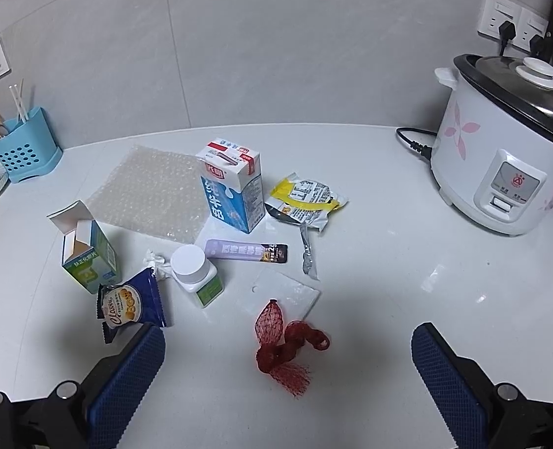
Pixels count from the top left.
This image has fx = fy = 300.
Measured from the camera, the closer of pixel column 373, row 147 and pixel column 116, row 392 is pixel column 116, row 392.
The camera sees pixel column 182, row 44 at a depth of 0.422 m.
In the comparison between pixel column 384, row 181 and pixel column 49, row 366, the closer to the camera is pixel column 49, row 366.
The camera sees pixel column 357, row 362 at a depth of 0.281 m.
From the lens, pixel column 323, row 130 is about 0.538 m away.
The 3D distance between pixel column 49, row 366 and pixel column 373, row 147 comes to 0.604 m.
